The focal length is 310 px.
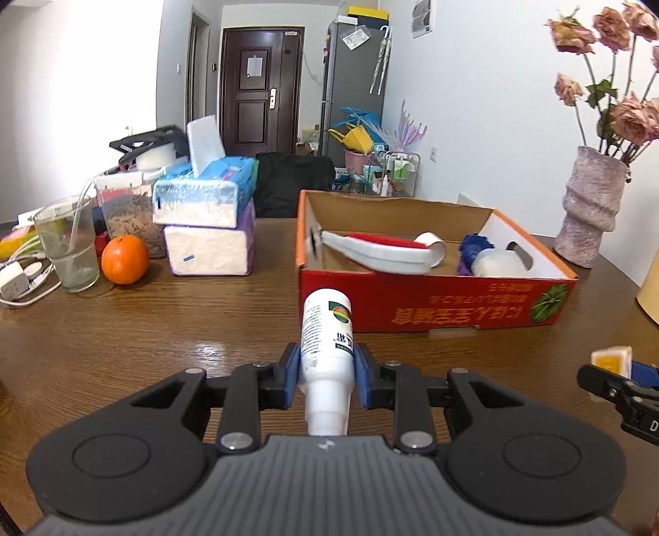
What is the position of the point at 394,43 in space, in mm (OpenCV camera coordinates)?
(610, -2122, 2186)

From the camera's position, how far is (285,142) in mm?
4328

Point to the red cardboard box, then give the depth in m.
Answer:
[433, 305], 0.282 m

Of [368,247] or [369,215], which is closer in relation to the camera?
[368,247]

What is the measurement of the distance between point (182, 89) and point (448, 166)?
8.906 feet

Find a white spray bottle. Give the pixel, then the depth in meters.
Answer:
(326, 342), 0.134 meters

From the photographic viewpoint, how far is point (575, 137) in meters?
0.687

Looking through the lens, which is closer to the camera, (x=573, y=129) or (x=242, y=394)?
(x=242, y=394)

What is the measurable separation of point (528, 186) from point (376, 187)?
4.041 feet

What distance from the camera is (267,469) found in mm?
50

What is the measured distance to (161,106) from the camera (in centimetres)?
209.8

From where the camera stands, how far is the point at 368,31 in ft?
7.259

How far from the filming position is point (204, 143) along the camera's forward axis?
12.53 inches

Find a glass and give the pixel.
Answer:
(68, 243)

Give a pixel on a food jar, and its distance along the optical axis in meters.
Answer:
(128, 217), 0.349 meters

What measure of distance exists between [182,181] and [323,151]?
9.360 feet

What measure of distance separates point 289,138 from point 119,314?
4.546 metres

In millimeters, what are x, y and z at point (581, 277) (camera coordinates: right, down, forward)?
(497, 5, 452)

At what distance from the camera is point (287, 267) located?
39.7cm

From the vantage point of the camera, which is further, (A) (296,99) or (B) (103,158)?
(A) (296,99)

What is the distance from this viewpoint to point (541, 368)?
0.851 ft
